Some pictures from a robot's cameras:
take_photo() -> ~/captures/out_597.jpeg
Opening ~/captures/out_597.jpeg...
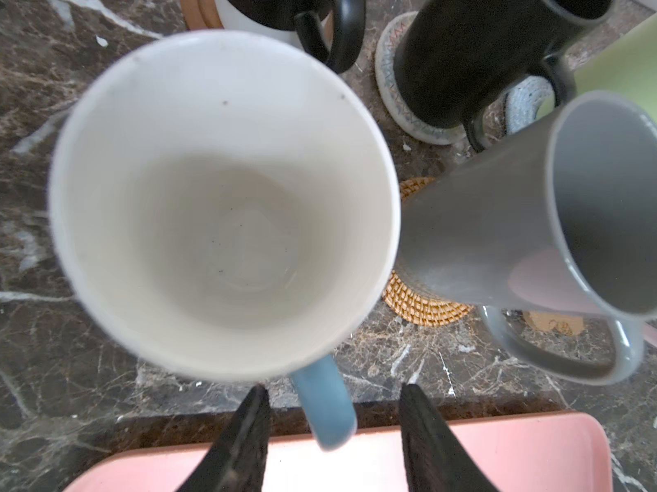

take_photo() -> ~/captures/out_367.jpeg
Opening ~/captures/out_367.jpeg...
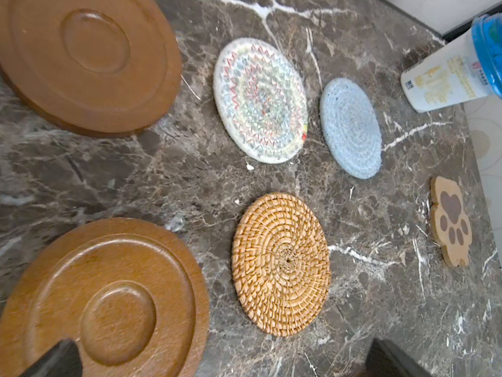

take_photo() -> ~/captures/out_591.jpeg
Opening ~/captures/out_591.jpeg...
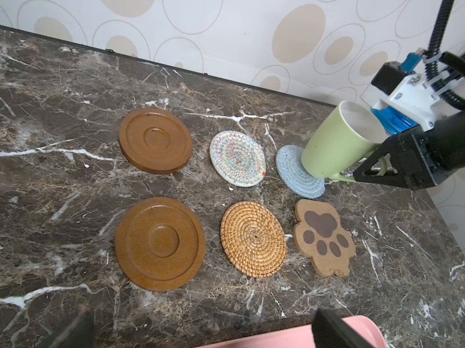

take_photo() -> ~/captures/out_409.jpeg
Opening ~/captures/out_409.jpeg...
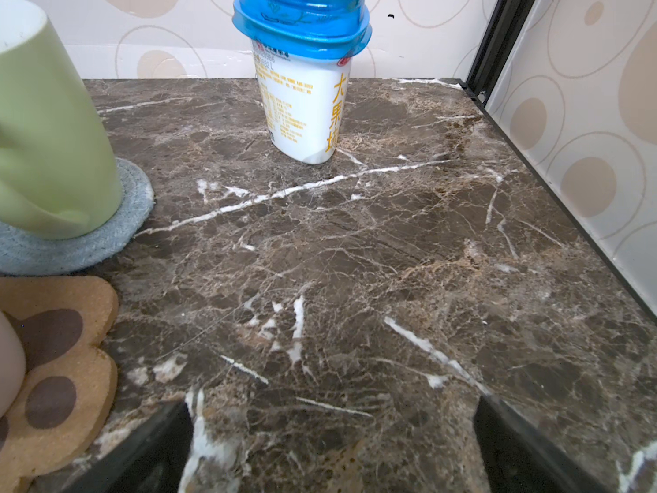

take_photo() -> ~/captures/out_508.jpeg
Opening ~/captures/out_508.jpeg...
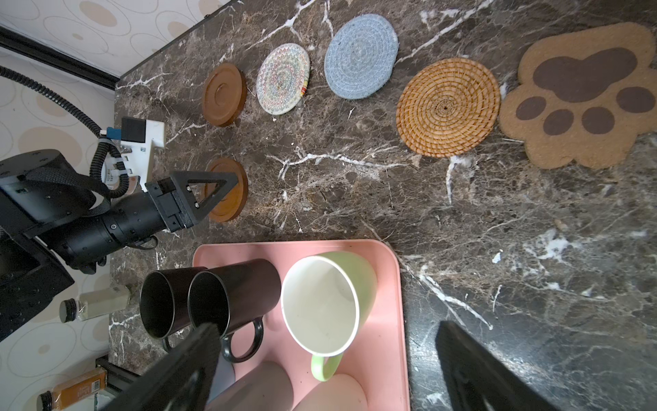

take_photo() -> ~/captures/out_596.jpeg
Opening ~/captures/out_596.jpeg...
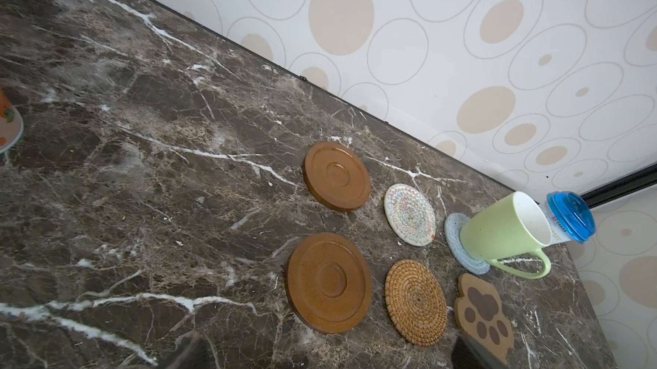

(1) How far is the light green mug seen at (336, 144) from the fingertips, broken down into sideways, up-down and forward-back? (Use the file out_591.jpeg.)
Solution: 0.204 m right, 0.005 m up and 0.272 m forward to reach the light green mug seen at (336, 144).
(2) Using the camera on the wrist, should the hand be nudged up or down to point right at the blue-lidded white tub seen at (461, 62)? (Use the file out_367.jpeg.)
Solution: Camera frame says up.
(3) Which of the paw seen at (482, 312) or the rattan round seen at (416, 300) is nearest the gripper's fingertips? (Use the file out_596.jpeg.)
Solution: The rattan round.
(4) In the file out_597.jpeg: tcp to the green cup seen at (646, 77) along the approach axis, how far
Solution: About 0.138 m, forward only.
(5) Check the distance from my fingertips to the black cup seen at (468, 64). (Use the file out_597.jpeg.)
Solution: Estimated at 0.188 m.
